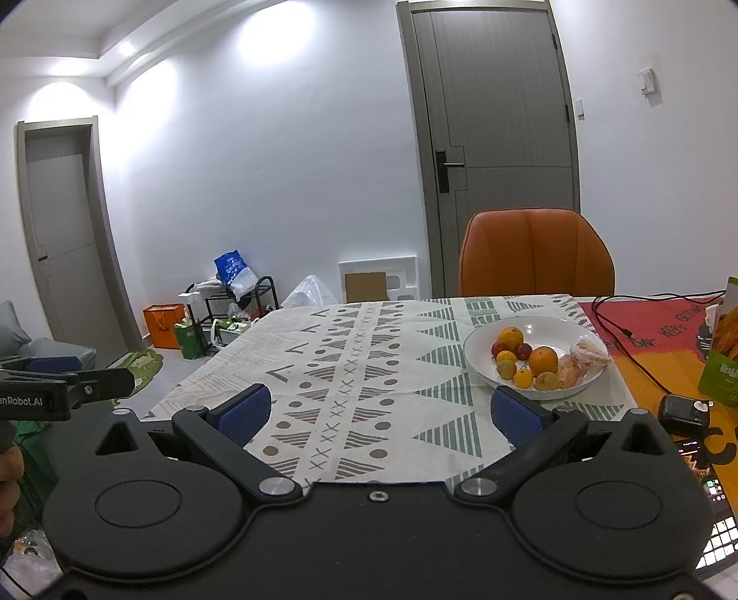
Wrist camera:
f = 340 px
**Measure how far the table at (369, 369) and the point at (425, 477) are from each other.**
0.22 metres.

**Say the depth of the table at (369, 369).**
0.50 metres.

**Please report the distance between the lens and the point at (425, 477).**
0.30 metres.

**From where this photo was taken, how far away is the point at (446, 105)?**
1.59 metres.

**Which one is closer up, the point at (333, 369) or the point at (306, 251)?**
The point at (333, 369).

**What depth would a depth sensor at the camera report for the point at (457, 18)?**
1.38 metres.

